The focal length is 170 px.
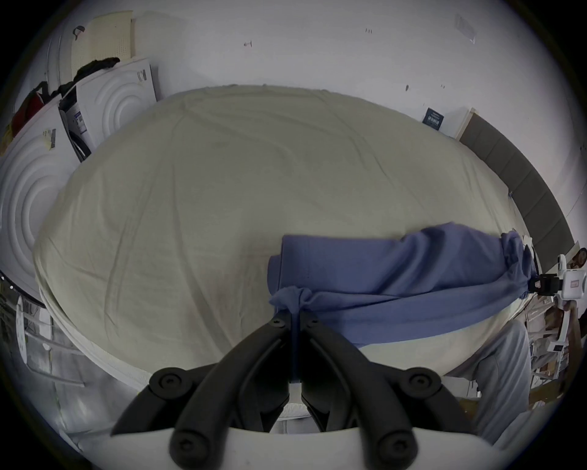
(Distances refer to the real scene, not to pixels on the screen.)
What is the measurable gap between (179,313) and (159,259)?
0.209 ft

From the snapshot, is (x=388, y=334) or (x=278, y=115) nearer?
(x=388, y=334)

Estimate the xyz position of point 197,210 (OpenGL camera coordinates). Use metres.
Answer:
(-0.115, 0.030, -0.186)

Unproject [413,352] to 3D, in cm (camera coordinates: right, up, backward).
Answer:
(12.0, -11.6, -12.1)

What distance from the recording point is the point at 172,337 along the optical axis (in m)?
0.11

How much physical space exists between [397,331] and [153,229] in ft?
0.92

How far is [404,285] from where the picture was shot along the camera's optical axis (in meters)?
0.14

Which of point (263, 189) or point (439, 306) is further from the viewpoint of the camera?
point (263, 189)

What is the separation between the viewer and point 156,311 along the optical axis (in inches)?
4.67

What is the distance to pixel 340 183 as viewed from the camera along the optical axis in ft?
0.78

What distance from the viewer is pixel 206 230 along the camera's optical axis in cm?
17.3

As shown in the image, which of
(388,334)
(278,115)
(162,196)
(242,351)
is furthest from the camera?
(278,115)

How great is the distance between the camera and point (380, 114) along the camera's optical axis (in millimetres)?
548

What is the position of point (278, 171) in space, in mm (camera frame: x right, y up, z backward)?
(-21, 92, -237)

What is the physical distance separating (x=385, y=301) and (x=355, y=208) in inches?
4.81

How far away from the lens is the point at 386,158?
0.31 meters

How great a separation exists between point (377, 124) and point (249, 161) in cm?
45.2

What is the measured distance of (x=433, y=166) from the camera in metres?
0.34

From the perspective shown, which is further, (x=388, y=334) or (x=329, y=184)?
(x=329, y=184)

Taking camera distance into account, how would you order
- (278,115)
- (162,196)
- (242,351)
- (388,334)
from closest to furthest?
(242,351) → (388,334) → (162,196) → (278,115)

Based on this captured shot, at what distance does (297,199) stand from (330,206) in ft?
0.14

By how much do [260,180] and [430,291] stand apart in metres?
0.24

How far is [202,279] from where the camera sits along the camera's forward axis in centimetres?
14.4
